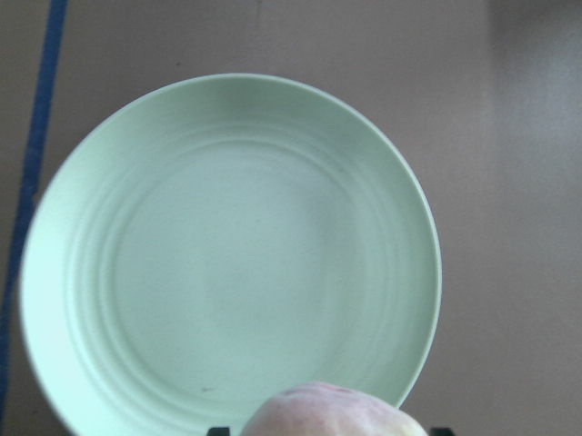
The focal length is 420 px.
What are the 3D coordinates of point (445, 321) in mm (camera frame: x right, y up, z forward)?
(101, -69, 277)

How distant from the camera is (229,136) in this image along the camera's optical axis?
0.849ft

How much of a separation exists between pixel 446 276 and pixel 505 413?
0.322 feet

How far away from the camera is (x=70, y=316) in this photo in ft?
0.737

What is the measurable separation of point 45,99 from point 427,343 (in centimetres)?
27.0

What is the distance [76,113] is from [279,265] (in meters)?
0.154

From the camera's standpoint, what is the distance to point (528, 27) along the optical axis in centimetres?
31.3

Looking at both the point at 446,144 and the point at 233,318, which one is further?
the point at 446,144

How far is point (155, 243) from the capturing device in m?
0.248

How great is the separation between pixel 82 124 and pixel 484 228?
26.9 cm

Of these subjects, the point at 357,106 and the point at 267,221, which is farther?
the point at 357,106

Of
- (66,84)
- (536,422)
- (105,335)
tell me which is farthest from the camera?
(536,422)

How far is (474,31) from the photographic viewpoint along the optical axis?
0.305 metres

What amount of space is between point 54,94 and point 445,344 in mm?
292

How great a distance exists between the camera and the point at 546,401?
28.3 cm

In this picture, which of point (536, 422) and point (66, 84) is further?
point (536, 422)

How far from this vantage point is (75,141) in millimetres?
253

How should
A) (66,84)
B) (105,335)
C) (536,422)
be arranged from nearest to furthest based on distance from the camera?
(105,335), (66,84), (536,422)

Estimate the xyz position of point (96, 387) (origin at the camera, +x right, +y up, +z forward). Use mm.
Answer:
(-104, -91, 223)

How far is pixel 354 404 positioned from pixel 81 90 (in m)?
0.235

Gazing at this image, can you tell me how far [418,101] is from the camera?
29.2 cm

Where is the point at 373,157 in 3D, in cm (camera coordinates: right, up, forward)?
(5.0, 3.6, 25.8)

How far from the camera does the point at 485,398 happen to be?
0.276 metres
